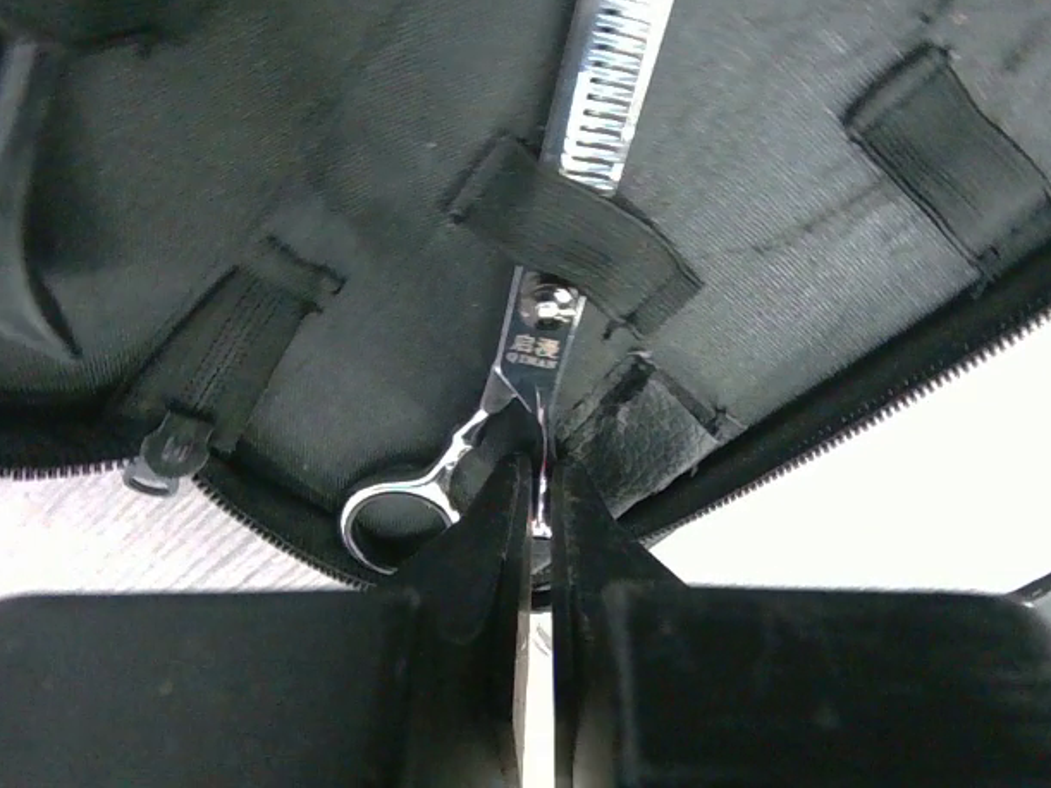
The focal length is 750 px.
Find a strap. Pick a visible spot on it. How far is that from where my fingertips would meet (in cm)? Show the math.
Where the fingertips would meet: at (534, 468), depth: about 14.9 cm
Strap: at (558, 227), depth: about 11.9 cm
Forward = object depth - fingertip depth = 11.9 - 14.9 = -3.0 cm
Right of the fingertips: about 0.4 cm
Down from the fingertips: about -4.2 cm
Total distance = sqrt(forward^2 + right^2 + down^2) = sqrt((-3.0)^2 + 0.4^2 + (-4.2)^2) = 5.2 cm
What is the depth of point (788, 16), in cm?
10.3
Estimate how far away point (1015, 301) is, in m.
0.13
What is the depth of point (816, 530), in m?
0.18
